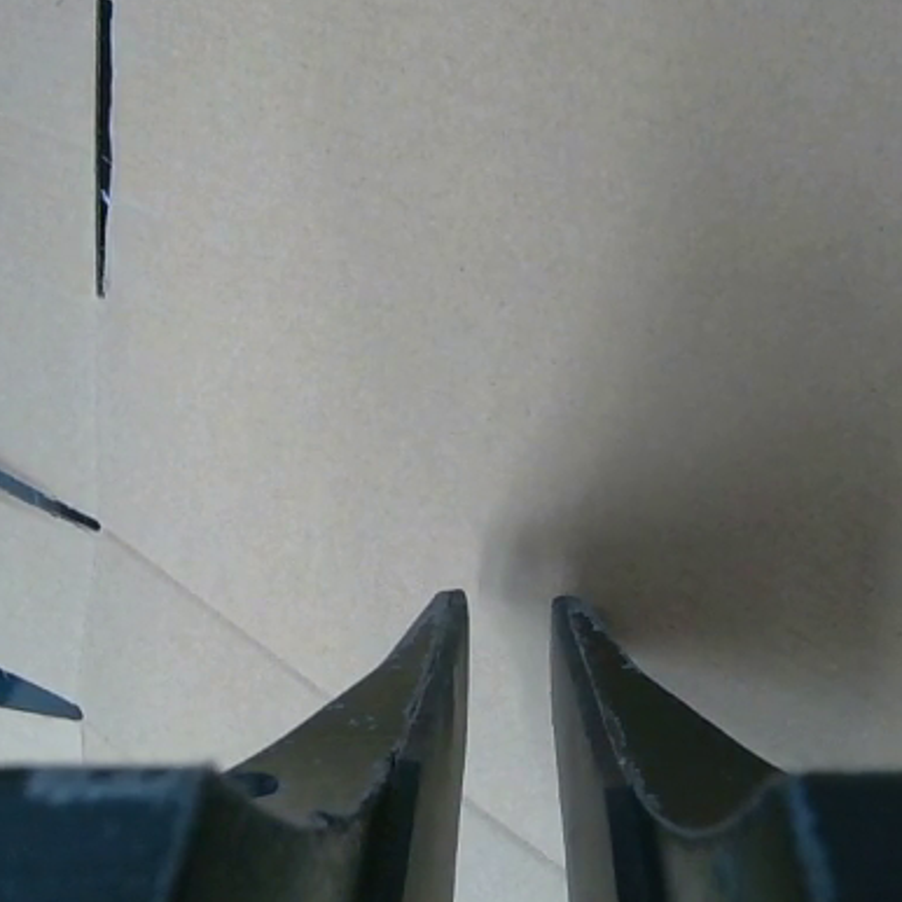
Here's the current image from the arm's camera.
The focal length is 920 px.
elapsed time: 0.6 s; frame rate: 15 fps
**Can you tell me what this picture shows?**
Two dark, tapered gripper fingers reach in front of a plain tan surface with creases, dark slits on the left and a soft shadow on the right.

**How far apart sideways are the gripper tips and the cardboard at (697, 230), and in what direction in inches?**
1.0 inches right.

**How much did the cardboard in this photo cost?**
The photo can't tell me what the cardboard cost.

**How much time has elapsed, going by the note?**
0.6 s

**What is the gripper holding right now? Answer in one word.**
Nothing

